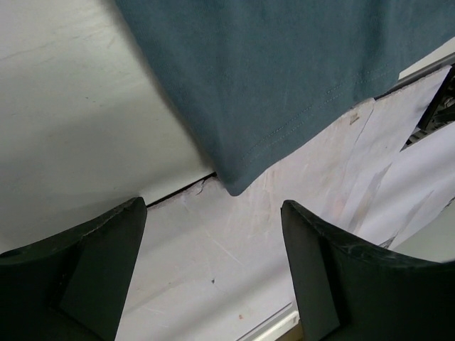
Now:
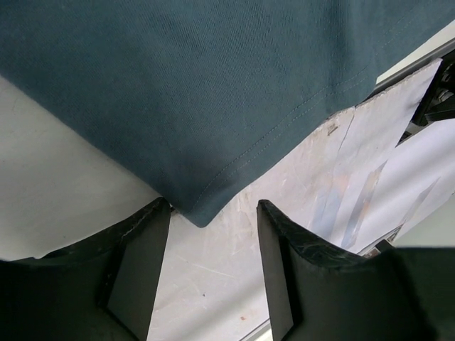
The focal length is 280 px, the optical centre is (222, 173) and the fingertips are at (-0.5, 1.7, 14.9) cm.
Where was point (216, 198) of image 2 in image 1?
[251, 168]
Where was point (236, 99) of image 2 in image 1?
[283, 72]
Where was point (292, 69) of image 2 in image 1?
[332, 53]
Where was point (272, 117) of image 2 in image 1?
[308, 97]
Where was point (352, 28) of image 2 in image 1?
[387, 20]
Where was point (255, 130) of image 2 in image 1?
[293, 106]
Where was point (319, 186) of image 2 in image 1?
[333, 178]
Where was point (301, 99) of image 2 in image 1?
[334, 83]
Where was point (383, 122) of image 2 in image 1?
[395, 121]
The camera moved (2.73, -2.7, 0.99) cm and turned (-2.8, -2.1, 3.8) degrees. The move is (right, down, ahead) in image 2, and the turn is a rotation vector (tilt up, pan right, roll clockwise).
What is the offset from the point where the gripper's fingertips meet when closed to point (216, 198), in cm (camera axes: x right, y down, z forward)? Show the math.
In image 1: (251, 168)
Lens distortion: small
Corrected for the turn = (251, 168) rotated by (2.8, 2.1, -3.8) degrees = (261, 152)
Disparity in y = 152 - 198 = -46 px
Pixels from centre = 152 - 173 = -21 px
Depth = (focal length * move down - pixels from centre * move ahead) / disparity = (280 * (-2.7) - (-21) * 0.99) / (-46) = (-756 - (-20.79)) / (-46) = -735.21 / (-46) = 16.0 cm
Right of the camera = (x - centre x) * depth / focal length = (216 - 222) * 16.0 / 280 = -0.3 cm
Down from the camera = (y - centre y) * depth / focal length = (198 - 173) * 16.0 / 280 = 1.4 cm
From the fingertips = (right, down, depth) - fingertips = (-0.3, 1.4, 16.0) - (-0.5, 1.7, 14.9) = (0.2, -0.3, 1.1) cm
Between the fingers? maybe
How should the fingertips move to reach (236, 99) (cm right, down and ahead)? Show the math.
In image 1: (283, 72)
Lens distortion: small
Corrected for the turn = (283, 72) rotated by (2.8, 2.1, -3.8) degrees = (288, 51)
Disparity in x = 288 - 236 = 52 px
Pixels from centre = 288 - 222 = 66 px
Depth = (focal length * move right - pixels from centre * move ahead) / disparity = (280 * 2.73 - 66 * 0.99) / 52 = (764.4 - 65.34) / 52 = 699.06 / 52 = 13.4 cm
Right of the camera = (x - centre x) * depth / focal length = (236 - 222) * 13.4 / 280 = 0.7 cm
Down from the camera = (y - centre y) * depth / focal length = (99 - 173) * 13.4 / 280 = -3.5 cm
From the fingertips = (right, down, depth) - fingertips = (0.7, -3.5, 13.4) - (-0.5, 1.7, 14.9) = (1.2, -5.2, -1.5) cm
Between the fingers? no
